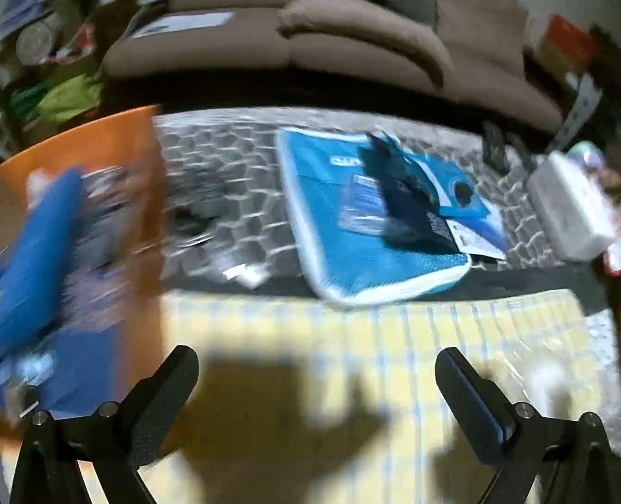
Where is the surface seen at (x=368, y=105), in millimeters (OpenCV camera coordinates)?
(187, -488, 848)

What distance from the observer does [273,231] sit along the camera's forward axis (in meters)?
0.29

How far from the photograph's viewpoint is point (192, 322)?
0.23 metres

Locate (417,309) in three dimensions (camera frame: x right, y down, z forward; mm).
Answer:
(104, 55, 260)

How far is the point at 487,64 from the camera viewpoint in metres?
0.88

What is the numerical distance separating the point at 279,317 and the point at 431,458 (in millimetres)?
190

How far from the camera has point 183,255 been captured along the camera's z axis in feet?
0.86

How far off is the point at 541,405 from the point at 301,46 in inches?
37.04

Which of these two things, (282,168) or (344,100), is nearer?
(282,168)

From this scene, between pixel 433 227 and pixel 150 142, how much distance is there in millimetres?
299

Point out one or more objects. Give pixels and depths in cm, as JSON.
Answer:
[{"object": "turquoise pouch", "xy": [365, 265], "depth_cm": 26.4}, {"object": "orange container", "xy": [87, 163], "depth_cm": 23.8}, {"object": "patterned tabletop", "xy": [235, 168], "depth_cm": 33.0}]

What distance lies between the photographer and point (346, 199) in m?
0.28

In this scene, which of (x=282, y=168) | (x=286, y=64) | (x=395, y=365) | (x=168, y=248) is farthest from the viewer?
(x=286, y=64)

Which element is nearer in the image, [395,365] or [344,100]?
[395,365]

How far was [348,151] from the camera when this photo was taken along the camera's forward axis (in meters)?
0.34

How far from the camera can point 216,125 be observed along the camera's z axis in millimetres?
374

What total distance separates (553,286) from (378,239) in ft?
0.94

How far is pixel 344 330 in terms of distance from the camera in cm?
24.1
